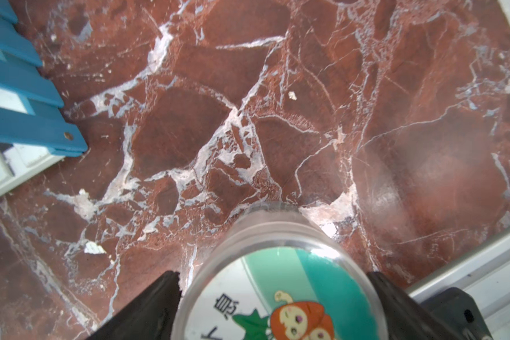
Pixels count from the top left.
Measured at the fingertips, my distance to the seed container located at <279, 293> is 1.1 inches.
